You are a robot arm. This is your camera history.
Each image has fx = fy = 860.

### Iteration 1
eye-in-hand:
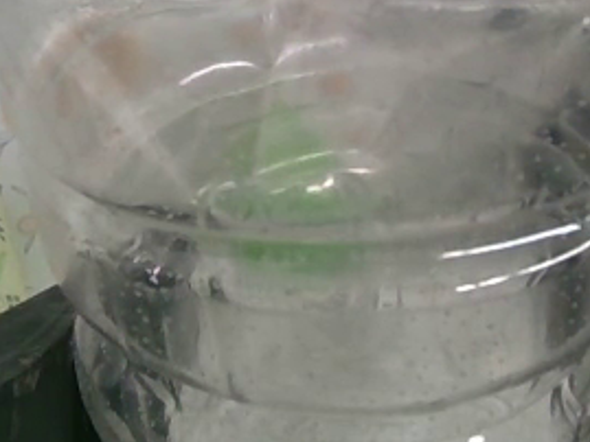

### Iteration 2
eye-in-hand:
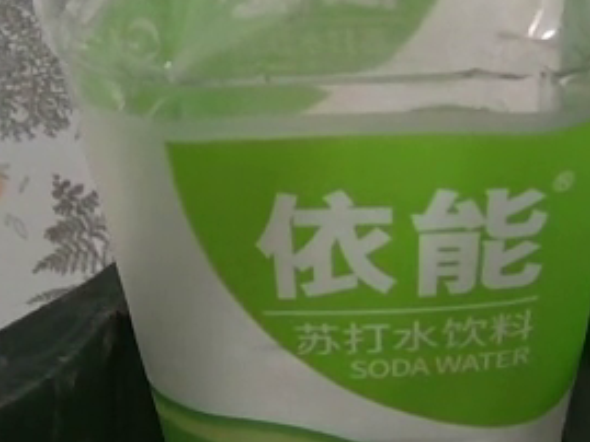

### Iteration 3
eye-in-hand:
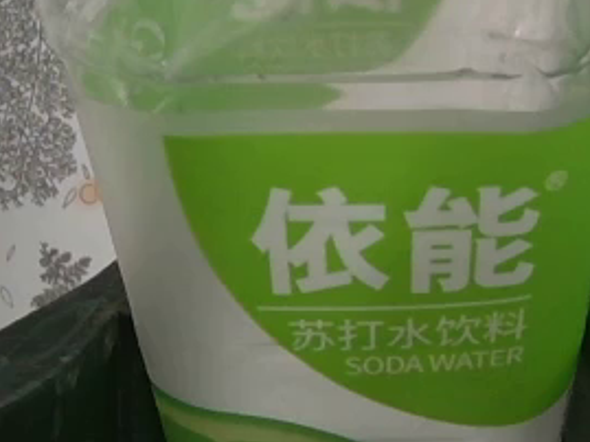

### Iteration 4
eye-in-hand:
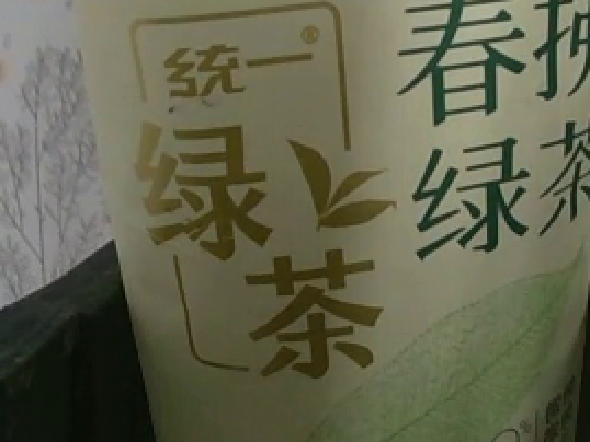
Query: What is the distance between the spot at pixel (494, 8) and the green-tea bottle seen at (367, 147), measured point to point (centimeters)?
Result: Roughly 1.9 centimetres.
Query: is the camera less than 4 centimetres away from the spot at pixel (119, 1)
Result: Nope.
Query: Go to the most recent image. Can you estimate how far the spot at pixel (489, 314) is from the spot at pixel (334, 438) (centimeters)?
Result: My estimate is 2.3 centimetres.
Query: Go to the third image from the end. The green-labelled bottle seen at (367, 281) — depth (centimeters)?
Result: It's roughly 8.2 centimetres from the lens.
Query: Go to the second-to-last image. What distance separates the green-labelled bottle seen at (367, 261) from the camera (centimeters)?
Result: The camera is 8.0 centimetres from the green-labelled bottle seen at (367, 261).
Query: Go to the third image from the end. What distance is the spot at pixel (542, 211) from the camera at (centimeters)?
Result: Estimated at 7.8 centimetres.
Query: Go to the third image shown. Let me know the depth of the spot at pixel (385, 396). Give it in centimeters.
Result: About 9.1 centimetres from the camera.
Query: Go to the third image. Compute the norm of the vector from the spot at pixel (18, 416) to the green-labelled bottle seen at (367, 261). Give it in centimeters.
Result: My estimate is 3.2 centimetres.
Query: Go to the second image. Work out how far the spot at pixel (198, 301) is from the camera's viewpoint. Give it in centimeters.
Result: 8.7 centimetres.
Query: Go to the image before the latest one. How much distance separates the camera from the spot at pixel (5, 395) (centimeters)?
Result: Roughly 8.0 centimetres.
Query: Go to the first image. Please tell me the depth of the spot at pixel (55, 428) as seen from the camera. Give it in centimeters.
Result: I'd estimate 9.3 centimetres.
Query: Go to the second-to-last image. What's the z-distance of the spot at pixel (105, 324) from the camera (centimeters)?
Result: I'd estimate 10.0 centimetres.
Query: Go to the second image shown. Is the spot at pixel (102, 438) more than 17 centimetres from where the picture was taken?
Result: Nope.
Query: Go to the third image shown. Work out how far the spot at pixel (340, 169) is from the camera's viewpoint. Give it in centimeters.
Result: It's roughly 7.4 centimetres from the lens.
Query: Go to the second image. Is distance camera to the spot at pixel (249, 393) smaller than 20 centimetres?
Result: Yep.
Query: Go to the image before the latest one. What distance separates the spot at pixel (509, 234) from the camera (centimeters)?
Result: 7.8 centimetres or so.
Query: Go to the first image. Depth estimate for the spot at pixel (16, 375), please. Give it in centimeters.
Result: Maybe 8.7 centimetres.
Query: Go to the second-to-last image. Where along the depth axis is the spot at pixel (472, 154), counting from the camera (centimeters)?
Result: The spot at pixel (472, 154) sits about 7.2 centimetres away.
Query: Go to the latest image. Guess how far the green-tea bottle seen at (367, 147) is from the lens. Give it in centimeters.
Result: 8.5 centimetres.
